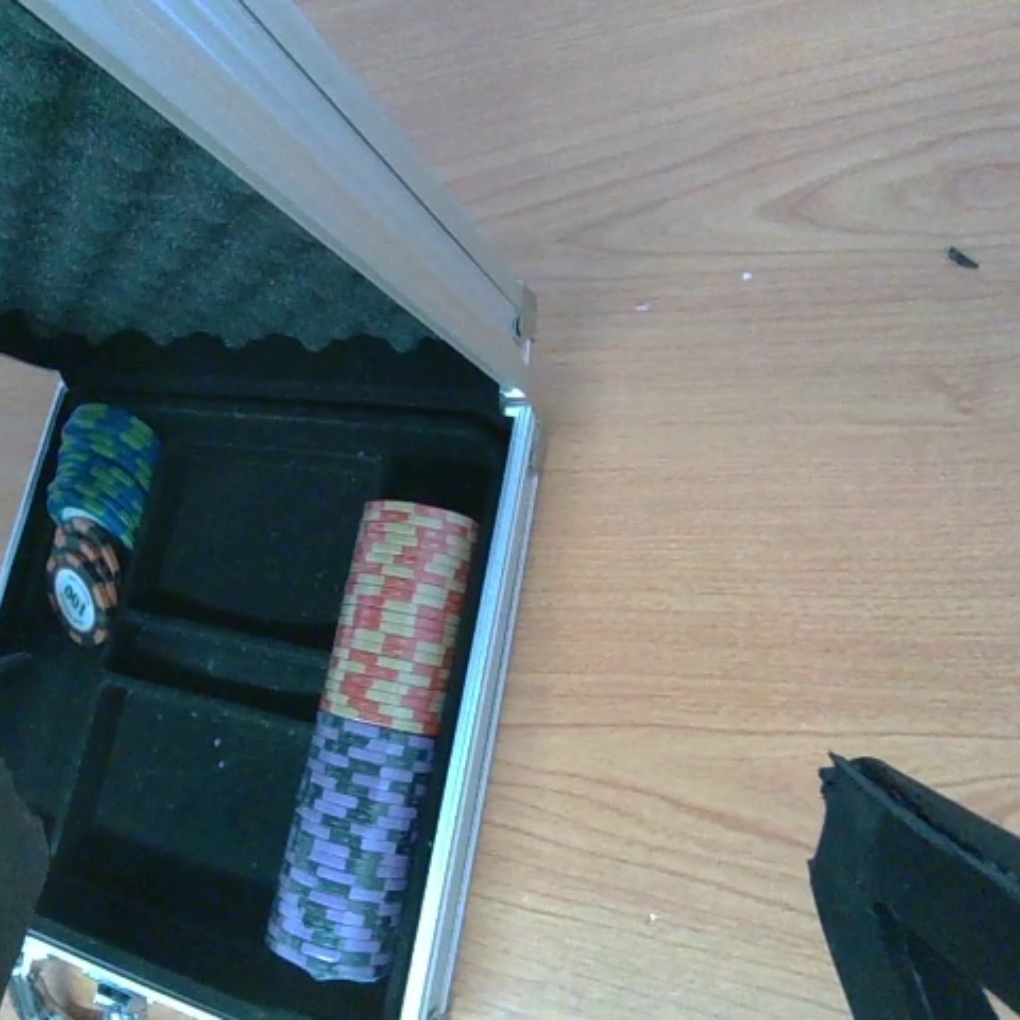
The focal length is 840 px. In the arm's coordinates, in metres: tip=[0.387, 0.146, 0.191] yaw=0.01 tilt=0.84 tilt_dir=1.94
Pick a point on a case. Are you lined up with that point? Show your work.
Case: pixel (245, 270)
Going straight down, the gripper lands at: (637, 796)
Gap right in the picture ≈ -0.081 m
Gap up in the picture ≈ 0.136 m
Picture right, in the arm's axes = (cos(yaw), sin(yaw)) = (cos(0.01), sin(0.01)) = (1.000, 0.010)
Picture up, in the arm's axes = (-sin(yaw), cos(yaw)) = (-0.010, 1.000)
Move = gap right × picture right + gap up × picture up = -0.081 × (1.000, 0.010) + 0.136 × (-0.010, 1.000) = (-0.082, 0.135) m
Goal = tip + move = (0.387, 0.146) + (-0.082, 0.135) = (0.305, 0.281) m
Length of the move = √((-0.082)² + 0.135²) = 0.158 m
Lined up (within 0.02 m)? 0.158 ≥ 0.02, so no
